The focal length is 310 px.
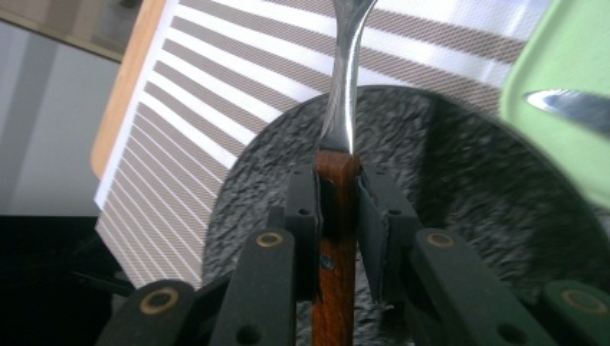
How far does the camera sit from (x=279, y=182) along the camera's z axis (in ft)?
0.622

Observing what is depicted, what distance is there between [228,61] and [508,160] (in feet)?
0.684

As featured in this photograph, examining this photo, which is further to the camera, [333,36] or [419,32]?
[333,36]

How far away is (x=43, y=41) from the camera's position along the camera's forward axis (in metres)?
1.038

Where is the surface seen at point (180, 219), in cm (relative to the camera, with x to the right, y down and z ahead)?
(-10.6, 3.9, 26.5)

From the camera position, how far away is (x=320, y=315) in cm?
9.8

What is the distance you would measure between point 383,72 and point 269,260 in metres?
0.144

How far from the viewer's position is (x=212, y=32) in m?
0.264

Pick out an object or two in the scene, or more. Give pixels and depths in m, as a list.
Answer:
- black plate (462,189): 0.135 m

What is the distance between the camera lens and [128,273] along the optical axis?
302 millimetres

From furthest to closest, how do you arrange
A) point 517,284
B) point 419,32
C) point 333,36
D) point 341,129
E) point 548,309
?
1. point 333,36
2. point 419,32
3. point 517,284
4. point 341,129
5. point 548,309

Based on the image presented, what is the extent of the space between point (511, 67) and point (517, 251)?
0.082 m

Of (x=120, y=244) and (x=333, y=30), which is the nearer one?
(x=333, y=30)

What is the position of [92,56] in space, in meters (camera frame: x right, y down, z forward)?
(-0.791, -0.432, 1.152)

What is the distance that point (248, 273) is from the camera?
0.198 ft

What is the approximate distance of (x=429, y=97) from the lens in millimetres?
138

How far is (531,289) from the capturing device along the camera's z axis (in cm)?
11.8

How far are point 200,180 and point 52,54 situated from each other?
3.933 ft
